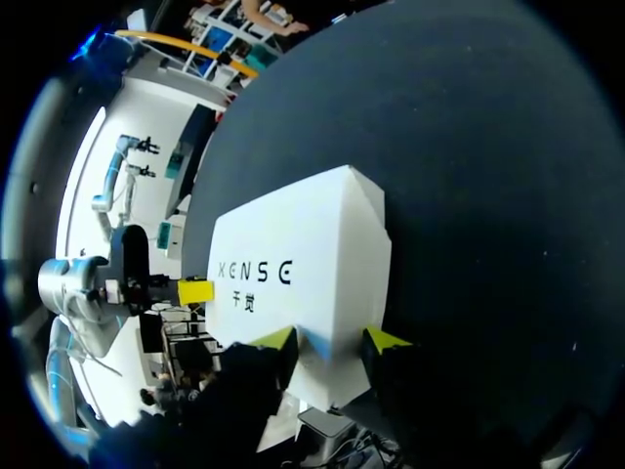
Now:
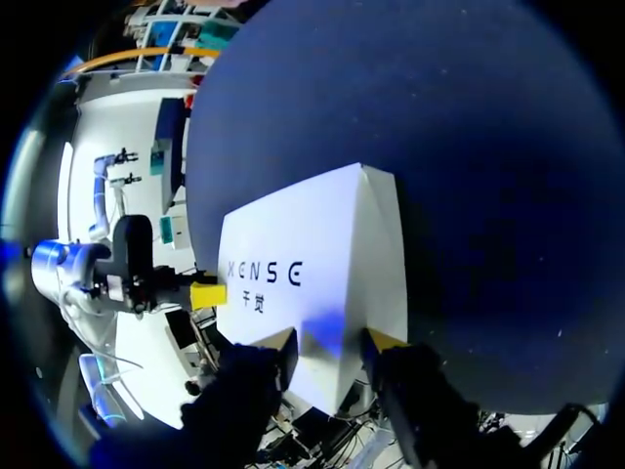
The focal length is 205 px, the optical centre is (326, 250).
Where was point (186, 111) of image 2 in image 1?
[213, 125]
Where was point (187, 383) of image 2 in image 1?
[143, 391]
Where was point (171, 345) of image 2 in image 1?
[137, 349]
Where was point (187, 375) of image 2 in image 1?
[145, 383]
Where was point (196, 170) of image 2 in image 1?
[208, 172]
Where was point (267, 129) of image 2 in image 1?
[279, 138]
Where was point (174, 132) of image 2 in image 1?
[197, 142]
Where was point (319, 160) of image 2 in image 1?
[318, 163]
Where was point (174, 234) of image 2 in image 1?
[170, 242]
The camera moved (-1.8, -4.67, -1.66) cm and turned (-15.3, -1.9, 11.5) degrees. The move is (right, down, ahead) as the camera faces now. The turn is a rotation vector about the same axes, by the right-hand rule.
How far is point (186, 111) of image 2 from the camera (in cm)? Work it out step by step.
In image 1: (213, 125)
Lens distortion: too large to triangulate
Depth by eye ≈ 87.8 cm
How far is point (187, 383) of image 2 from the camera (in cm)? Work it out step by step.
In image 1: (143, 391)
Lens distortion: too large to triangulate
Depth by eye ≈ 196.2 cm
